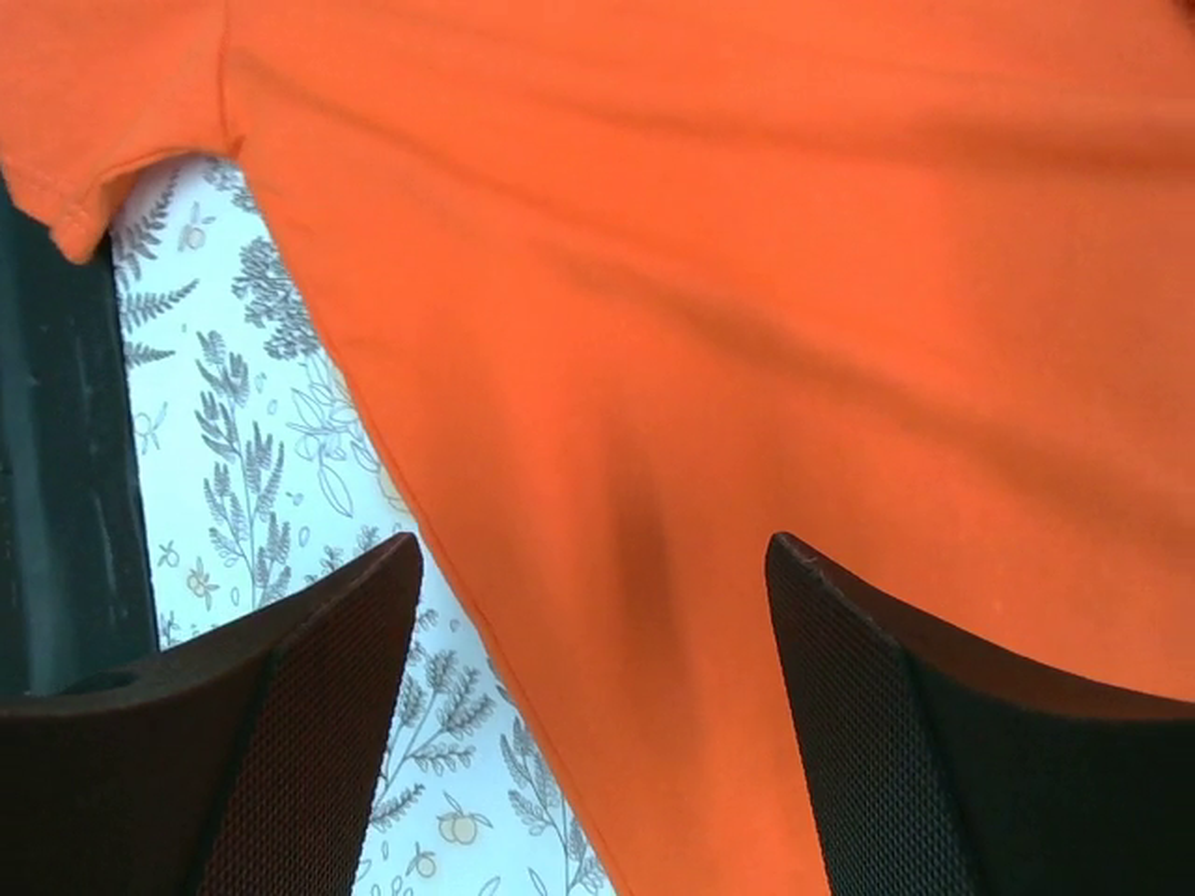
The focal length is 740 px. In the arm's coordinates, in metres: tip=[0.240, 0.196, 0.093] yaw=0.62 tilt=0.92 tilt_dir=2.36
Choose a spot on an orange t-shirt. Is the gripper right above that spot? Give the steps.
Orange t-shirt: pixel (674, 280)
Where the gripper would land: (652, 527)
Offset right in the picture ~ 0.008 m
Offset up in the picture ~ 0.075 m
Picture right, in the arm's axes = (cos(yaw), sin(yaw)) = (cos(0.62), sin(0.62)) = (0.814, 0.581)
Picture up, in the arm's axes = (-sin(yaw), cos(yaw)) = (-0.581, 0.814)
Move = offset right * picture right + offset up * picture up = 0.008 * (0.814, 0.581) + 0.075 * (-0.581, 0.814) = (-0.037, 0.066) m
Target = tip + move = (0.240, 0.196) + (-0.037, 0.066) = (0.203, 0.262) m
Length of the move = sqrt((-0.037)**2 + 0.066**2) = 0.076 m
Lined up (within 0.02 m)? 0.076 >= 0.02, so no
